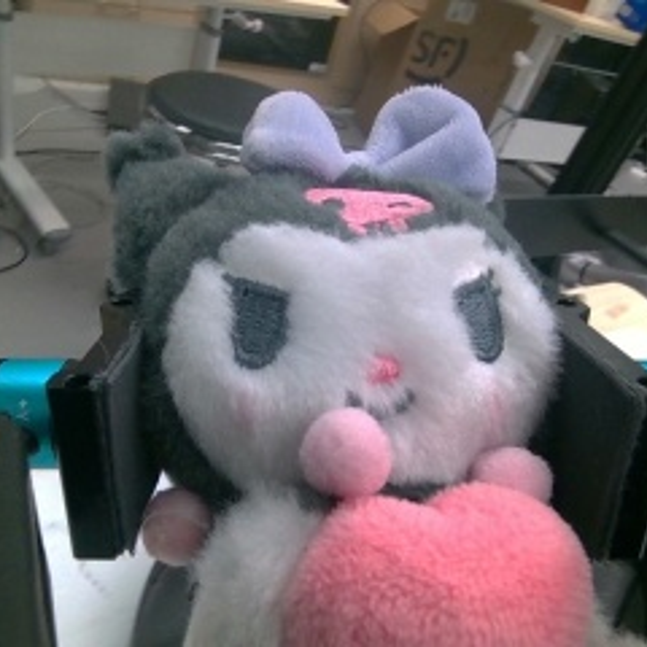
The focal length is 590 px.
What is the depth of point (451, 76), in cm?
234.5
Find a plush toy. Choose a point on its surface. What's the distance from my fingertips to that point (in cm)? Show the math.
Where the fingertips would meet: at (335, 362), depth ~ 11.4 cm
Plush toy: at (351, 341), depth ~ 8.2 cm
Forward = object depth - fingertip depth = 8.2 - 11.4 = -3.2 cm
Right of the fingertips ~ 0.0 cm
Down from the fingertips ~ -0.5 cm
Straight-line distance = sqrt(forward**2 + right**2 + down**2) = sqrt((-3.2)**2 + 0.0**2 + (-0.5)**2) = 3.2 cm
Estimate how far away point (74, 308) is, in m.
1.314
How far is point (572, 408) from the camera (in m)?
0.086
